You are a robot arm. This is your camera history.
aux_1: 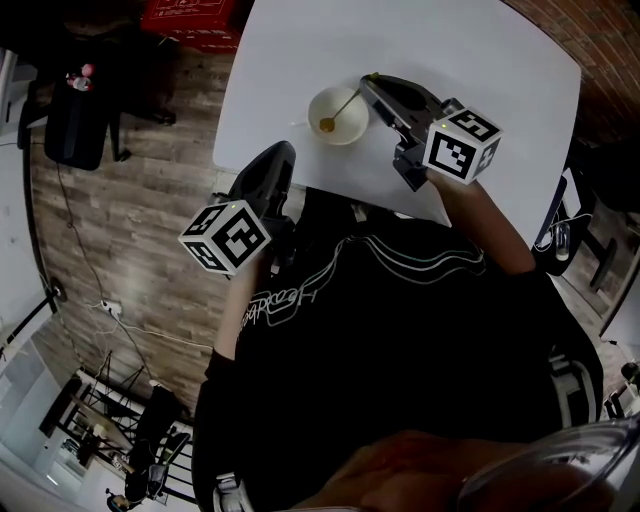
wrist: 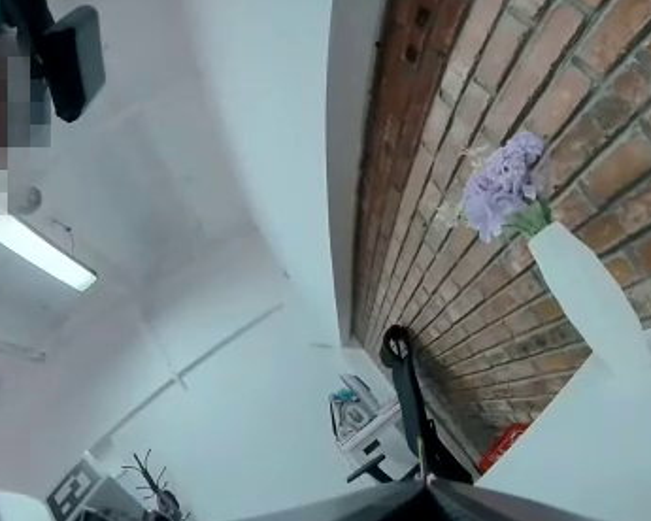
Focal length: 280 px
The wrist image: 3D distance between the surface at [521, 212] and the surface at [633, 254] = 0.2m
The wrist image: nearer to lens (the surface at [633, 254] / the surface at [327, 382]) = the surface at [633, 254]
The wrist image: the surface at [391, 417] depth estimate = 1.7m
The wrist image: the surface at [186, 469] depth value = 2.2m
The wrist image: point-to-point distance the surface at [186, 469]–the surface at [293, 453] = 1.1m
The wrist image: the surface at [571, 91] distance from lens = 0.3m
